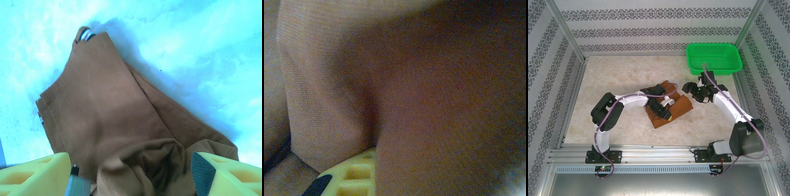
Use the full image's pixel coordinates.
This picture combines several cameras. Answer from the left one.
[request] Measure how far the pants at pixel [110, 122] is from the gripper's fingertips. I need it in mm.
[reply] 155
